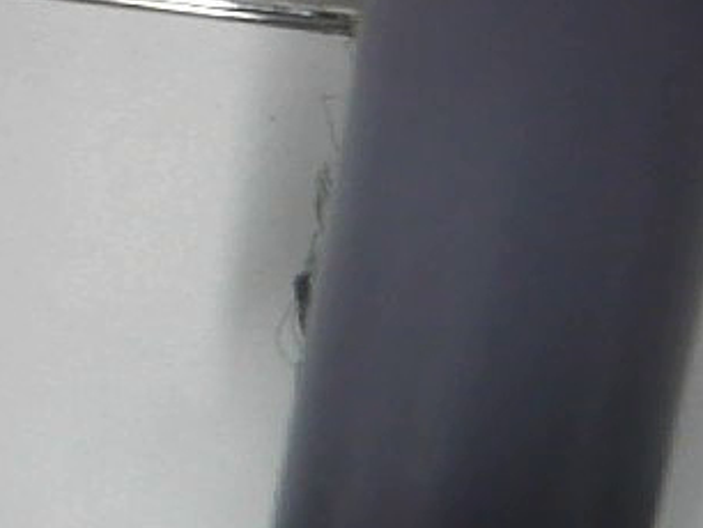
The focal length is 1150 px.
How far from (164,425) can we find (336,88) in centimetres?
6.5

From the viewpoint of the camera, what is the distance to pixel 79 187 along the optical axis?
7.55 inches

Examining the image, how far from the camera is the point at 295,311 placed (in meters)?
0.192

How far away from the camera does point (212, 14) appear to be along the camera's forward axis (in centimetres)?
18.3

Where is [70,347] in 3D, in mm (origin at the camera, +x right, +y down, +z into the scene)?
(-48, 14, 198)

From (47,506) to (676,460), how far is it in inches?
4.31

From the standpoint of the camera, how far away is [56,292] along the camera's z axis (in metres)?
0.196

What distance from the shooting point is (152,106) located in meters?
0.188

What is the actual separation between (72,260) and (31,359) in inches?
0.76

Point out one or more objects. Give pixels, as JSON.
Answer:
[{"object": "grey handle", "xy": [518, 366]}]

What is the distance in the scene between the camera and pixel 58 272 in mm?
195

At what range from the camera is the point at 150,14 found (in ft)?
0.605

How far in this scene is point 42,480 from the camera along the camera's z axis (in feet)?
0.668

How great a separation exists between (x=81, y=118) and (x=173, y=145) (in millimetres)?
16

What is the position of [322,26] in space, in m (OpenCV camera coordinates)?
(-0.004, -0.037, 0.181)
